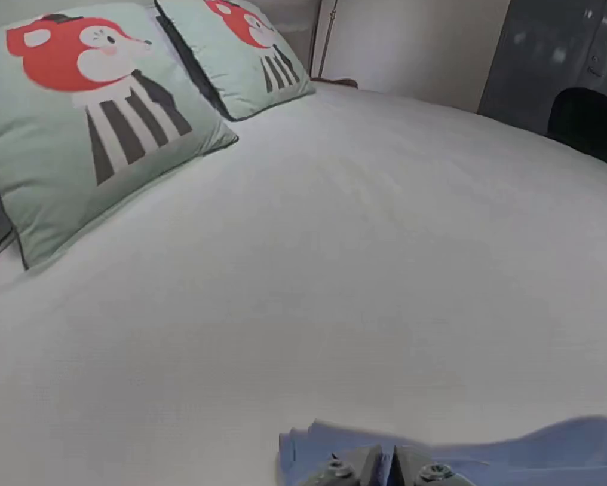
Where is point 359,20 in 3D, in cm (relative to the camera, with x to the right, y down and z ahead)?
(31.1, -174.4, 230.2)

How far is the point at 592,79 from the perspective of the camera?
1.85 metres

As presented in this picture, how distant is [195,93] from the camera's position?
0.54 meters

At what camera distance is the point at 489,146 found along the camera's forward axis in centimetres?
74.2

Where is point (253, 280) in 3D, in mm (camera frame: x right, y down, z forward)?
(-47, 33, 316)

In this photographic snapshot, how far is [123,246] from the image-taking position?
36.5cm

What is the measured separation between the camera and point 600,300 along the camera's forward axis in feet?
0.95

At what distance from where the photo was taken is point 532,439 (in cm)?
16.9

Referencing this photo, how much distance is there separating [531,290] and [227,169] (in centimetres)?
44.8

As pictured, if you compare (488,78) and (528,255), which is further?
(488,78)

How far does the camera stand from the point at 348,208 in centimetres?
42.6

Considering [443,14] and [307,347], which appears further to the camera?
[443,14]

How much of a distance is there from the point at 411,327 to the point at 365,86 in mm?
2690

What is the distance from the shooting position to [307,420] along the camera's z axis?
202 millimetres

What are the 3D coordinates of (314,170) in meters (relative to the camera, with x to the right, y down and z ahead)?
(0.014, -0.112, 0.523)

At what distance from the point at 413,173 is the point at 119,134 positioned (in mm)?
441

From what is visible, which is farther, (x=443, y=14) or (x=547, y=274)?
(x=443, y=14)

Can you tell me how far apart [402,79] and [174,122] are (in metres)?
2.44

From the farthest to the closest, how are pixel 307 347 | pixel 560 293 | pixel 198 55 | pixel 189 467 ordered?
pixel 198 55
pixel 560 293
pixel 307 347
pixel 189 467

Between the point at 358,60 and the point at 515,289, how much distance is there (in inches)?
103.95

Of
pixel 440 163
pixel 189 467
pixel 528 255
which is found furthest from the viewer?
pixel 440 163

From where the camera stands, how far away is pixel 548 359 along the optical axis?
0.23 m

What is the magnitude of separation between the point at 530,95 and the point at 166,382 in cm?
296.0
